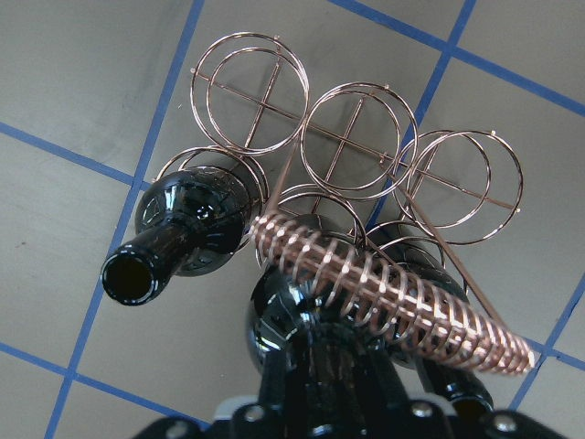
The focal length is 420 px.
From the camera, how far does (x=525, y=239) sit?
0.438 meters

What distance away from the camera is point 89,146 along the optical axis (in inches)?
16.92

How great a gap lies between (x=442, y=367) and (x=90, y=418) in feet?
1.473

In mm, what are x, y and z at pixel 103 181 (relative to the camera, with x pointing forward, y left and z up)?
(437, 201, 37)

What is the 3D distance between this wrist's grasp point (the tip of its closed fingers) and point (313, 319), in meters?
0.024

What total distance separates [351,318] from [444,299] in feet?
0.177

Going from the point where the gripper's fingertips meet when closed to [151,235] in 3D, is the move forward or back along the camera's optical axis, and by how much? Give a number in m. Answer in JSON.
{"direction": "forward", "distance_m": 0.052}

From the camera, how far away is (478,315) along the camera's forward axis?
12.7 centimetres

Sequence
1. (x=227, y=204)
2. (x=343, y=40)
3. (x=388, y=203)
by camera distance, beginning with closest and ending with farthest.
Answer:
(x=227, y=204) → (x=343, y=40) → (x=388, y=203)

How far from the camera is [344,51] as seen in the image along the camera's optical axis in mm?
404

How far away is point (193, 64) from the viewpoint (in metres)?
0.411

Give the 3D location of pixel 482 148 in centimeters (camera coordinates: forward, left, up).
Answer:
(41.8, -18.2, 6.8)

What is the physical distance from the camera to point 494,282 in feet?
1.471

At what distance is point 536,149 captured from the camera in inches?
16.49

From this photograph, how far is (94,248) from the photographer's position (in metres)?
0.452

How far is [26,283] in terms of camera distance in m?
0.462

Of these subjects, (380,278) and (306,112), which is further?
(306,112)

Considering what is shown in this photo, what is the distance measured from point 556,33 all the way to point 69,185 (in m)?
0.503

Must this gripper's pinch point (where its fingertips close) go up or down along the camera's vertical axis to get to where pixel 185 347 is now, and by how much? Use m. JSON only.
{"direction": "down", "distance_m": 0.087}

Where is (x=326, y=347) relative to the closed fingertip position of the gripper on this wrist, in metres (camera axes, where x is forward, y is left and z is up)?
(-0.003, 0.000, 0.012)

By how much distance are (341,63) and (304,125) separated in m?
0.071

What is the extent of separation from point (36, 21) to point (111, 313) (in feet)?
1.003

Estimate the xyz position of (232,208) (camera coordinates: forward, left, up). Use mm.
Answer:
(280, 43, 6)

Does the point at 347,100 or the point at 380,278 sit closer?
the point at 380,278

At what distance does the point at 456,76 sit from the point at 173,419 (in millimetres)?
398

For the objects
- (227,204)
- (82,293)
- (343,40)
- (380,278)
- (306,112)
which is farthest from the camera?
(82,293)
